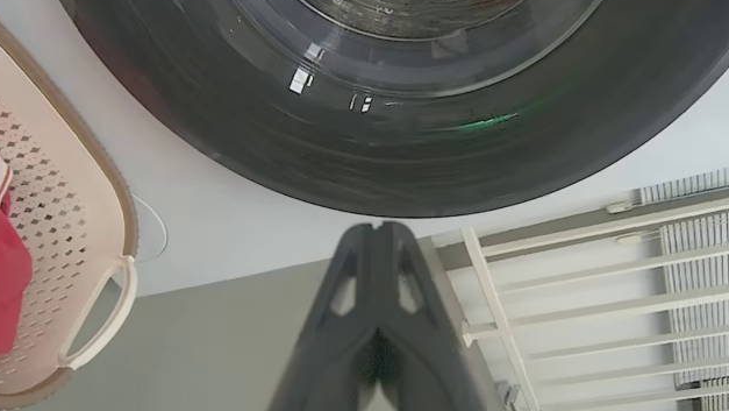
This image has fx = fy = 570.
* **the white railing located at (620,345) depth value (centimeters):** 207.7
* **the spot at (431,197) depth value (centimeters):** 46.7
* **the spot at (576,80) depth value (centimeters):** 40.6
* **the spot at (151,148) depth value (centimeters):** 51.6
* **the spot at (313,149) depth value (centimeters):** 45.5
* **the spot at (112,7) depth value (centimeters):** 39.3
